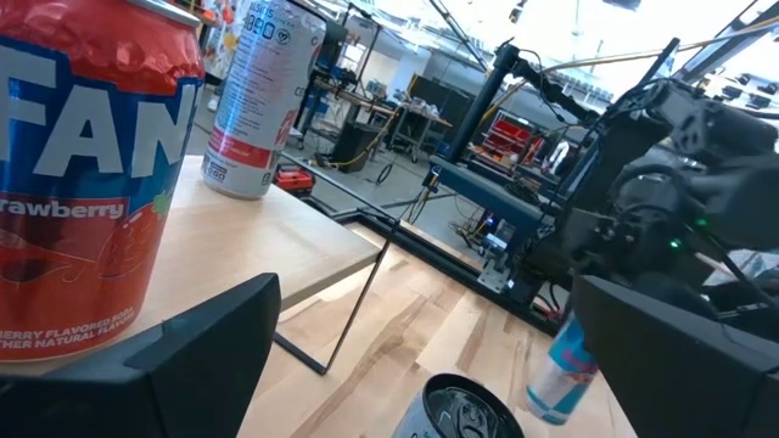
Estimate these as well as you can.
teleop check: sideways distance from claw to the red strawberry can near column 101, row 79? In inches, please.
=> 3.4 inches left.
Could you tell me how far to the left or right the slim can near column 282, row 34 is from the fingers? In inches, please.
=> 3.5 inches left.
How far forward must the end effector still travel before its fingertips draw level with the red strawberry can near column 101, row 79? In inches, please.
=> 0.5 inches.
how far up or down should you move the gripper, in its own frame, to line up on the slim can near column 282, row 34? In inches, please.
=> 3.4 inches up.
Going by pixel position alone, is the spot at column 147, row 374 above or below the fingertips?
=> Below.
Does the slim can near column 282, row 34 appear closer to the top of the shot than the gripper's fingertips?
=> Yes.
